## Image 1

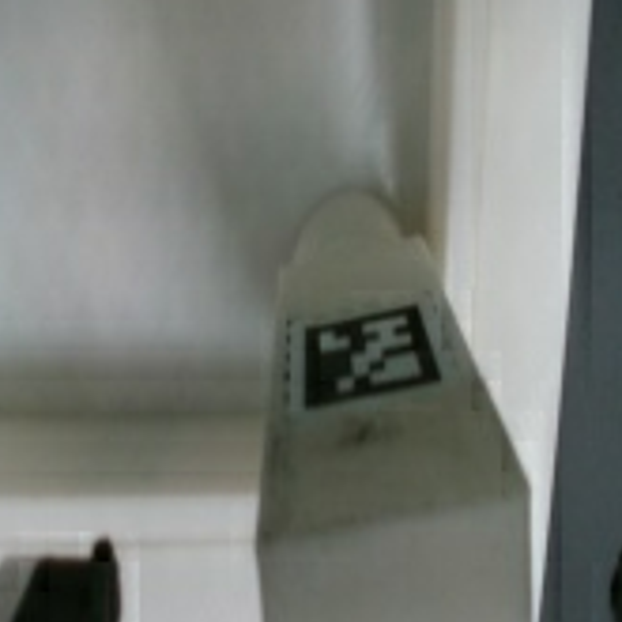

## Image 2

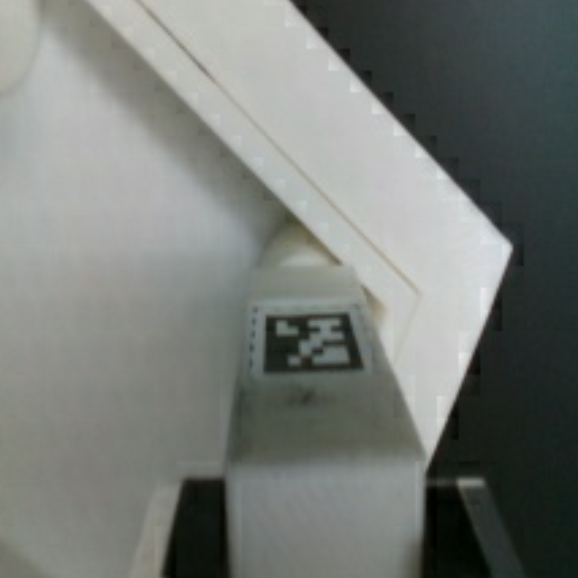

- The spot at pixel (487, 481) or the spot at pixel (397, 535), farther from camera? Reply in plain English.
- the spot at pixel (487, 481)
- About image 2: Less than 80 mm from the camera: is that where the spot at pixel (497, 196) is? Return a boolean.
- false
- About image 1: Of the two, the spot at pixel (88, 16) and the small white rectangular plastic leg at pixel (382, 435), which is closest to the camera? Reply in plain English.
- That would be the small white rectangular plastic leg at pixel (382, 435).
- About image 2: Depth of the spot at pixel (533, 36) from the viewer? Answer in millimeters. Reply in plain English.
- Approximately 147 mm.
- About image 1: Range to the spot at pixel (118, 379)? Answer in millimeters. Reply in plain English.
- 163 mm from the camera.
